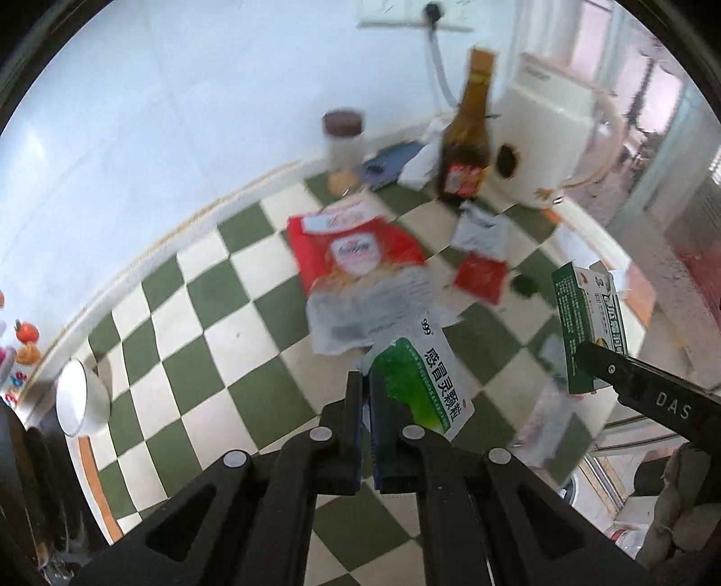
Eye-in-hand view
- Answer this for the image: the spot at [168, 185] closer to the camera than the spot at [586, 261]?
A) No
B) Yes
- B) Yes
- Depth to the spot at [472, 157], please.
A) 197 millimeters
B) 301 millimeters
- B) 301 millimeters
- please estimate depth for the spot at [322, 386]
A) 556 millimeters
B) 74 millimeters
C) 145 millimeters
D) 284 millimeters
- D) 284 millimeters
- If I'm looking through this camera, how far away is the spot at [254, 360]?
A) 300 millimeters
B) 452 millimeters
C) 1025 millimeters
D) 680 millimeters
- A) 300 millimeters
- How far is the spot at [322, 386] located from the spot at [168, 185]?
A) 356 millimeters
B) 63 millimeters
C) 200 millimeters
D) 113 millimeters
- A) 356 millimeters
- Is the spot at [148, 429] in excess of 170 millimeters from the lens?
A) Yes
B) No
- A) Yes
